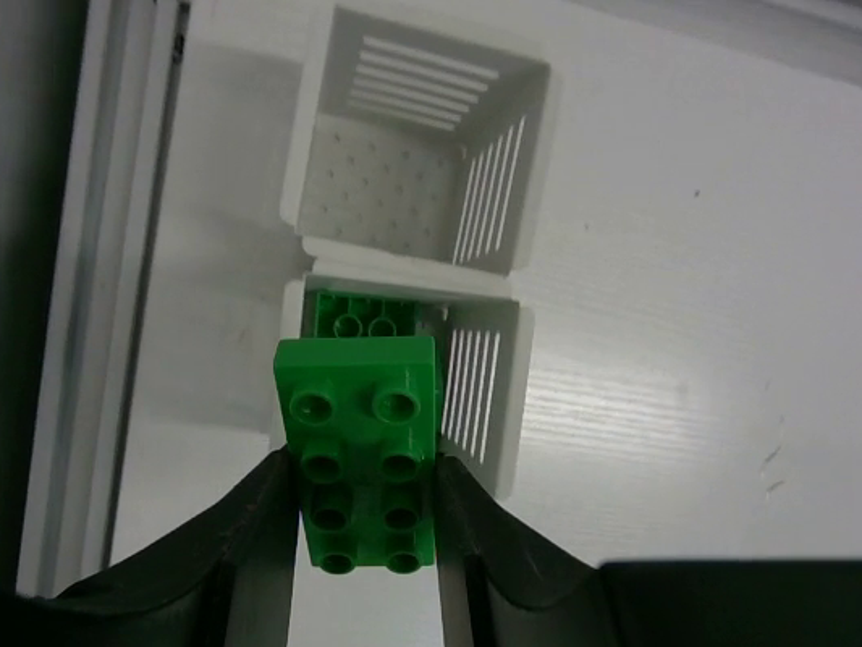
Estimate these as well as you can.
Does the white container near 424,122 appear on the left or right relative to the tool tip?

right

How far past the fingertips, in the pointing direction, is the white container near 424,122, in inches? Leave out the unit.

7.8

